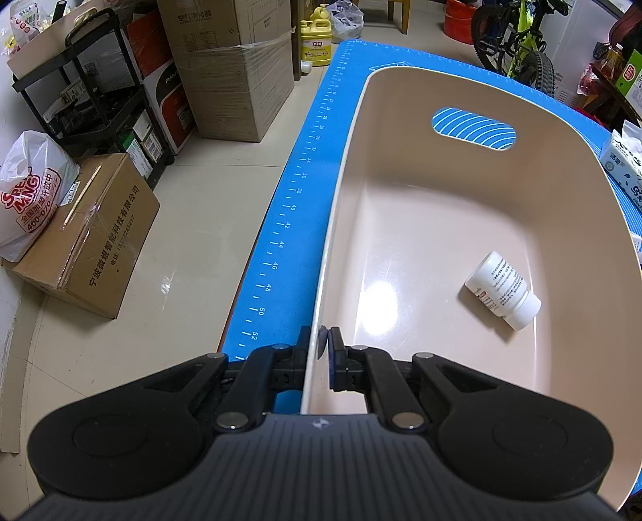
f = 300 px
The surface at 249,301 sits 0.227 m from the camera.
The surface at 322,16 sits 1.117 m from the camera.
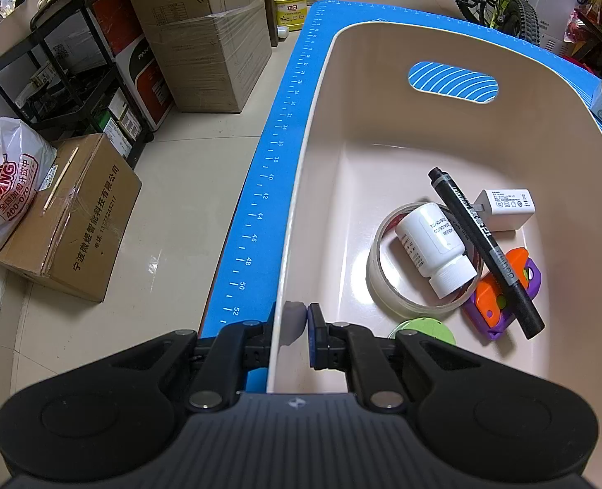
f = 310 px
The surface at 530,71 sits 0.166 m from the camera.
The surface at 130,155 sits 0.854 m from the camera.
